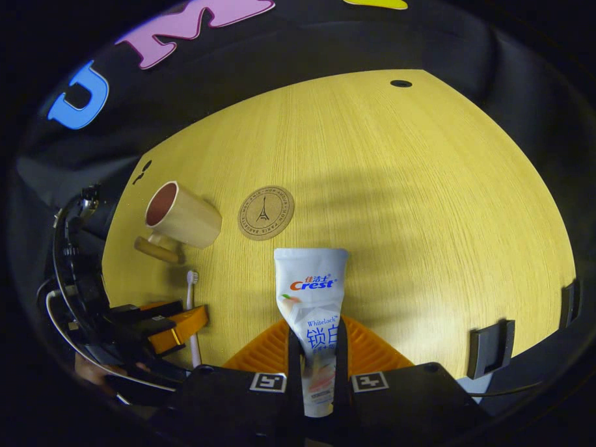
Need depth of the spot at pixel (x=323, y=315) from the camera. 11.3 centimeters.
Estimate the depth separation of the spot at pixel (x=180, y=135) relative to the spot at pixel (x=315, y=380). 49.3 centimeters.
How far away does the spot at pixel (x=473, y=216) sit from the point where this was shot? 19.6 centimeters.
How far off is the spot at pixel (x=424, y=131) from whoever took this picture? 27.5 centimeters.
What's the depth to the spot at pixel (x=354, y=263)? 22.6 centimeters.
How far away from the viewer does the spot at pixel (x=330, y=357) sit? 10.2 centimeters.
